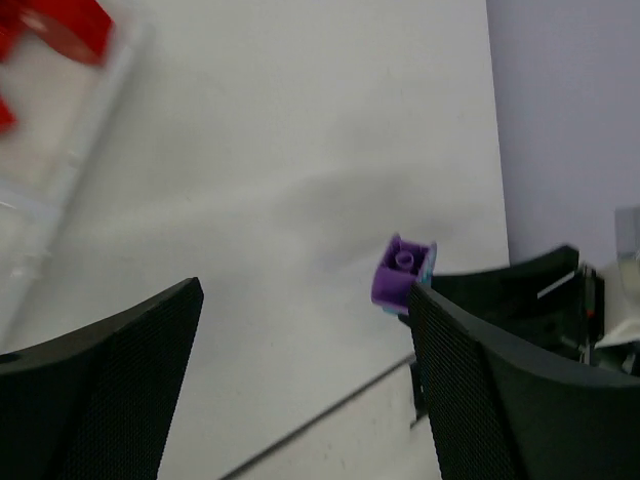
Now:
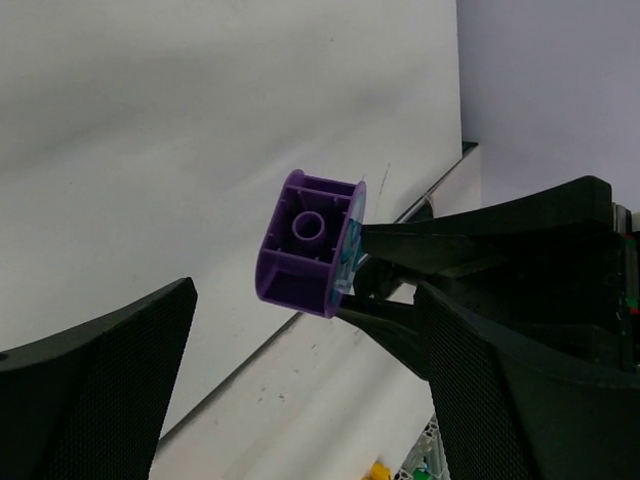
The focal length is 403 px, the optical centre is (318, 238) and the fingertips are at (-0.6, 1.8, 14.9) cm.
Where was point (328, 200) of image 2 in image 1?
[416, 248]
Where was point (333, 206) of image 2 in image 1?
[419, 252]
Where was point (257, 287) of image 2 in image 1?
[373, 292]
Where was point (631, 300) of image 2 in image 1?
[588, 305]
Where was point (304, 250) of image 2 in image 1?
[401, 270]
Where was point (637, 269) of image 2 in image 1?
[594, 292]
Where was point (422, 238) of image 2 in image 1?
[470, 279]
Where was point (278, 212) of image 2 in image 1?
[386, 252]
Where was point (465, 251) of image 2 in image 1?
[498, 292]
